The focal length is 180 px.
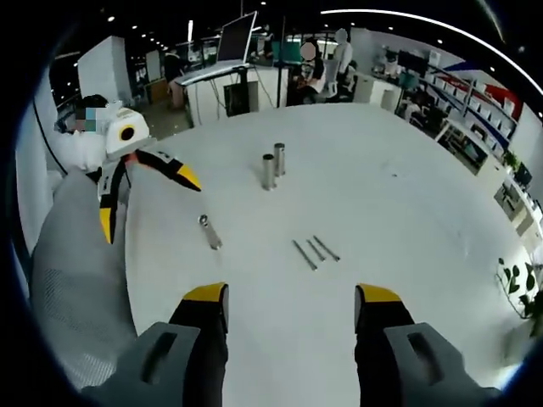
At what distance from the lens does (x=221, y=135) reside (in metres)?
0.461

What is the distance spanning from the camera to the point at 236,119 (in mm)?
537

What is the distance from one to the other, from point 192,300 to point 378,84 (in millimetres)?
3637

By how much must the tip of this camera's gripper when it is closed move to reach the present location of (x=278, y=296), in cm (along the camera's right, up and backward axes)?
(-0.8, -4.6, -7.4)

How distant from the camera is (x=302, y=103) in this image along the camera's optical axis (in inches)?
80.47

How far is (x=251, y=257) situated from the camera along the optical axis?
9.21 inches

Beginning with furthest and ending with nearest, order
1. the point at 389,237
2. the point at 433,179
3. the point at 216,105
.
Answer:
the point at 216,105, the point at 433,179, the point at 389,237

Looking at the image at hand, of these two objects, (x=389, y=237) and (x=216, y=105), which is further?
(x=216, y=105)

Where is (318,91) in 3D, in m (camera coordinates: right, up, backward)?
(0.488, 1.543, -2.010)

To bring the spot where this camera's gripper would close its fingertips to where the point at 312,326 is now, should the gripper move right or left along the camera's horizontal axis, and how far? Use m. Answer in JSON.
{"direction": "right", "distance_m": 0.032}

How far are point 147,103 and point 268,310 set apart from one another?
5.505 m

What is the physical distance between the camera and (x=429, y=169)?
1.361 ft

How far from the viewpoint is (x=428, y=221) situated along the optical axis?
28.0 centimetres

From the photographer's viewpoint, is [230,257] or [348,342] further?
[230,257]

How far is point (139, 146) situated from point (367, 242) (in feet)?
1.262

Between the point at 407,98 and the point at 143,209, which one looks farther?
the point at 407,98

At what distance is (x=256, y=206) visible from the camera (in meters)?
0.292

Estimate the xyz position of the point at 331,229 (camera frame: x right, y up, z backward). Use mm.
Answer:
(75, -33, -267)

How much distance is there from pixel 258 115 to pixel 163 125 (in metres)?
2.751

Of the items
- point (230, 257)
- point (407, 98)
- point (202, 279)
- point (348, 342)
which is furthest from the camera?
point (407, 98)

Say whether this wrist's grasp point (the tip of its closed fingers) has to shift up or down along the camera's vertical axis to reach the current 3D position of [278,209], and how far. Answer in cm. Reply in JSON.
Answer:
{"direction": "up", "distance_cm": 5.8}

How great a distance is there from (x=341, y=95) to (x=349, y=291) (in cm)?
355.4

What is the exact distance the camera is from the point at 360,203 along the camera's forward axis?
306mm

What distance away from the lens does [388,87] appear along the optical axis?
2427 mm

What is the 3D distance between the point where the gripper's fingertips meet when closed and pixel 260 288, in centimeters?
9.4

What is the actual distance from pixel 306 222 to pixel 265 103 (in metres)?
2.098

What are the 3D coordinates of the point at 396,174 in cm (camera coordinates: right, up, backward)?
(28.2, 8.3, -37.4)
